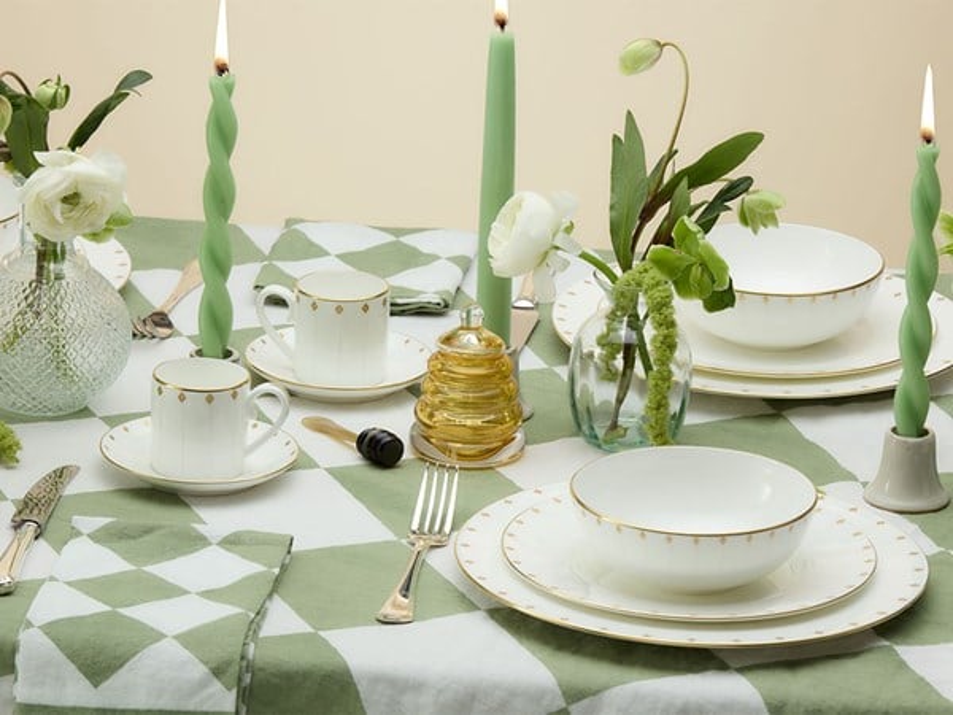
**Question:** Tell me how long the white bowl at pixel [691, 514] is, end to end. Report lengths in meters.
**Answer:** 0.13 m

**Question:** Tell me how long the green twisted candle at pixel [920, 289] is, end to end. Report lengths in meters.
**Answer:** 0.22 m

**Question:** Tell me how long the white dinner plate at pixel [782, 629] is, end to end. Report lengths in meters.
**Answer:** 0.25 m

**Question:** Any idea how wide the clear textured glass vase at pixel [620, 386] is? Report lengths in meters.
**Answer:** 0.08 m

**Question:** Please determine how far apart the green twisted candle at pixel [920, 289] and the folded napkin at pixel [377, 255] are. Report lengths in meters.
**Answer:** 0.60 m

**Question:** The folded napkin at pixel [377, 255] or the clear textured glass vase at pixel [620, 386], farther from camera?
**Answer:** the folded napkin

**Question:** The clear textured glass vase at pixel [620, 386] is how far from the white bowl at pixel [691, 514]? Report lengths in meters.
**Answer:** 0.18 m

